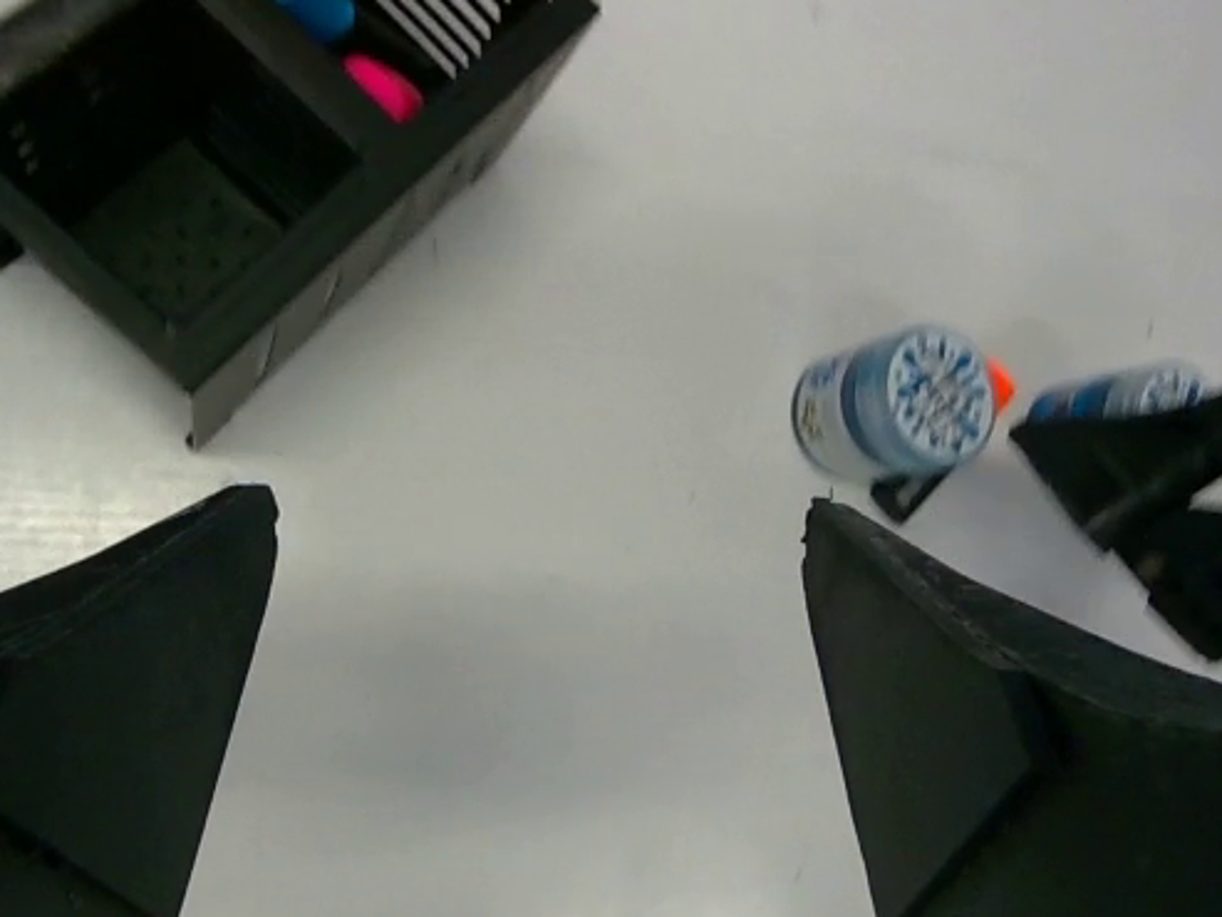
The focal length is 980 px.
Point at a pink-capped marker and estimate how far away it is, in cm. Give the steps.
Pixel: (382, 85)
Opposite edges: (353, 55), (415, 112)
Apparent size = √((415 - 353)² + (112 - 55)²) = 84 px
Actual size ≈ 2.5 cm
Distance = focal length · actual size / apparent size = 980 · 2.5 / 84 = 29.2 cm
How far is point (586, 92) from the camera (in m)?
0.472
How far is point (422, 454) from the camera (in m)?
0.413
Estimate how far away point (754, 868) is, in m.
0.434
